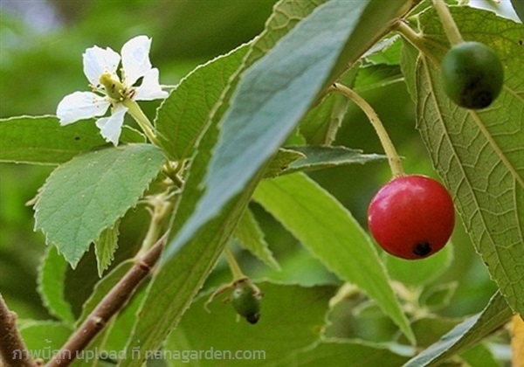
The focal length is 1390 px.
- How wide is the ripe red fruit @ column 411, row 217 where the fingers would close on it? Reply in plain English.
- Close to 0.012 meters.
- Compare the depth of the flower petal @ column 81, row 107 and the broad green leaf @ column 330, row 237; which is closer to the camera? Reply in plain English.
- I'd say the flower petal.
- Which one is farther, camera-wise: the ripe red fruit @ column 411, row 217 or the white flower? Reply in plain English.
- The white flower is deeper.
- I need the length of the white flower. Reply in plain English.
- Roughly 0.020 meters.
